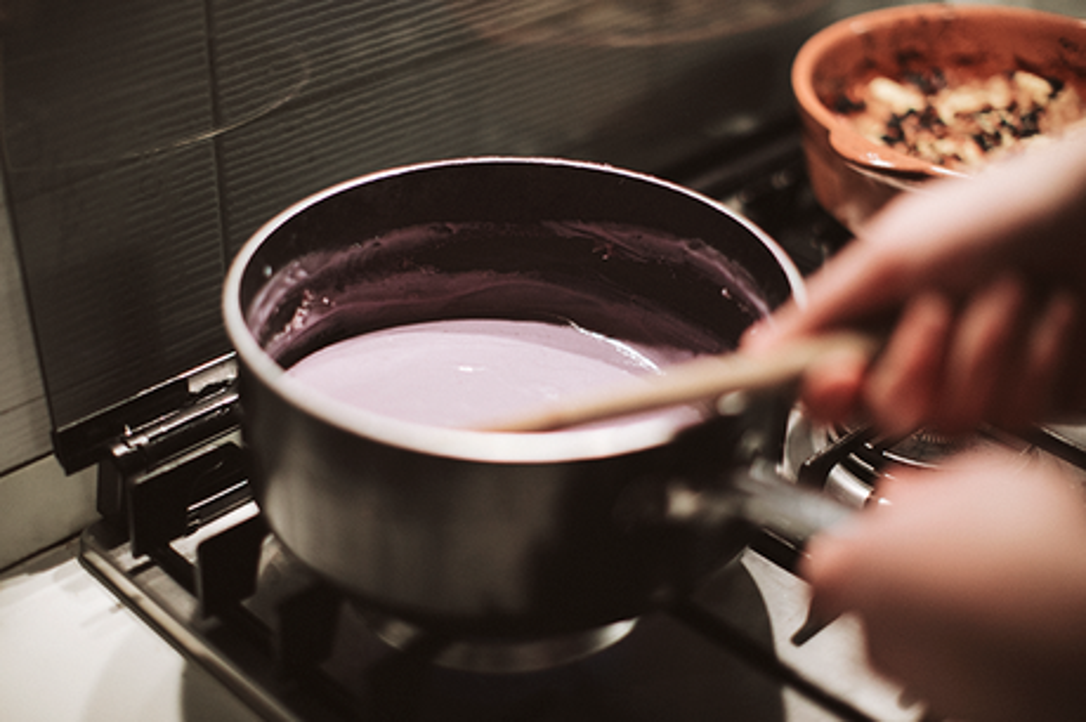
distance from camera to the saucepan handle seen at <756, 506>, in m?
0.545 meters.

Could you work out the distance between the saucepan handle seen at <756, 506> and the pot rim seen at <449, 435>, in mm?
115 millimeters.

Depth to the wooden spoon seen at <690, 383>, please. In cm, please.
51.0 centimeters.

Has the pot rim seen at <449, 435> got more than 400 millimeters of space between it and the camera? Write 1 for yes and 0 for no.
1

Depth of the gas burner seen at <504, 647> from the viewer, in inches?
24.0 inches.

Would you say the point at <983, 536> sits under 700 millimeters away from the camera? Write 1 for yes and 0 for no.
1

